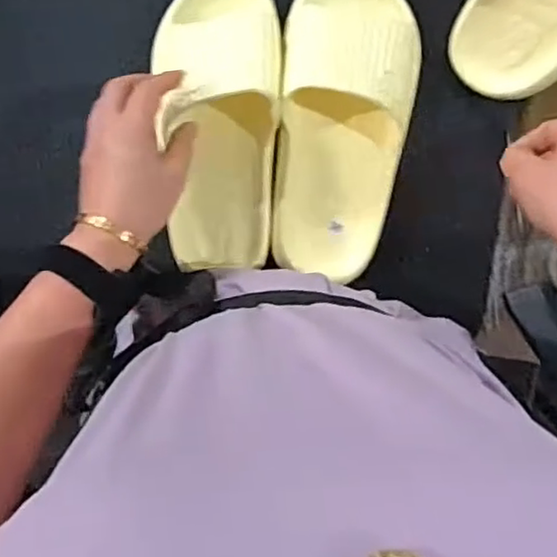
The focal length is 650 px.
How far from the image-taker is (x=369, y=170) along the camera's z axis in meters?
0.533

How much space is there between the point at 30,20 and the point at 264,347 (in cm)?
40.4

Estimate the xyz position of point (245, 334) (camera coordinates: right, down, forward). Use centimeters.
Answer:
(-2.0, 2.9, 35.8)

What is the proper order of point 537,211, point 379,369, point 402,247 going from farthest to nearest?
point 402,247
point 537,211
point 379,369

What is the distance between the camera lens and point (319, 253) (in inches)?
20.86

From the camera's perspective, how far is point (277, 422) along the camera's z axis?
27.0 centimetres

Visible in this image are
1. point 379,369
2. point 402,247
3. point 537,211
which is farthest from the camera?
point 402,247

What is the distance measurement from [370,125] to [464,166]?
80 millimetres

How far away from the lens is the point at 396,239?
1.800ft

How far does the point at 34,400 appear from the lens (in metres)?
0.359

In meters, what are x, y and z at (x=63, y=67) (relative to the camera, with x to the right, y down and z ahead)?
(-0.200, -0.198, 0.568)

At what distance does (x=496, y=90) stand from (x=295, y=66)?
15.6 cm

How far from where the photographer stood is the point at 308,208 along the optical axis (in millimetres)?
530

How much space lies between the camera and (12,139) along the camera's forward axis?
56.9 centimetres

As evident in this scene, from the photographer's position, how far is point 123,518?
207 millimetres

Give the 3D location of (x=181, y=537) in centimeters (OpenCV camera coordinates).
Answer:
(-3.1, 7.7, 20.4)

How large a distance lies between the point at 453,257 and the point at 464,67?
150 mm

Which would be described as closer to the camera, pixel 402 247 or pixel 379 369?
pixel 379 369

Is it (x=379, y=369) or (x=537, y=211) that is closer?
(x=379, y=369)

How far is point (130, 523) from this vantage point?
0.206m

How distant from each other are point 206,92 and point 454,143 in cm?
20.3

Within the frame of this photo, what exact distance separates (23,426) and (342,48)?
363 millimetres
